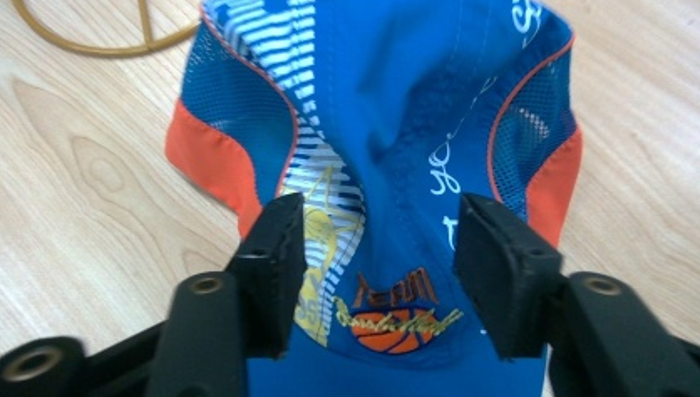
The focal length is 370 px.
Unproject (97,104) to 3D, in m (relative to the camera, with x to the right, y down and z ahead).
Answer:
(-0.150, -0.056, 0.215)

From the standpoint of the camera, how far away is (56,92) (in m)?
0.217

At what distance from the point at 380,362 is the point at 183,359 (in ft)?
0.346

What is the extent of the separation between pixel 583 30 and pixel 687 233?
0.134 m

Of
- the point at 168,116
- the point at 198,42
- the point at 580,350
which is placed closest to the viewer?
the point at 580,350

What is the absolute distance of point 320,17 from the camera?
0.326 feet

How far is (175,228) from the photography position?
196mm

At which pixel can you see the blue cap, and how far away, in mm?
[399, 123], 105 mm

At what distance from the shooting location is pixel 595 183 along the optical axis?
0.203 m

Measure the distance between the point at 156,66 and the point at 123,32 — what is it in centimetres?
3.4

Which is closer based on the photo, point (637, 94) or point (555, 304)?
point (555, 304)

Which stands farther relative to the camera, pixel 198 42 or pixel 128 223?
pixel 128 223

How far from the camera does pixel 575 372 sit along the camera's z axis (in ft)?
0.201

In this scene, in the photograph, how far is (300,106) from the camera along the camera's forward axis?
0.330ft

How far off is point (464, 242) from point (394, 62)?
5.2 cm

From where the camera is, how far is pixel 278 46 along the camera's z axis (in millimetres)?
103

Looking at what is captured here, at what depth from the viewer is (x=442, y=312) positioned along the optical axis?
0.120 meters

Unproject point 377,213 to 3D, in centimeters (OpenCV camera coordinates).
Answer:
(0.8, 0.4, 10.5)
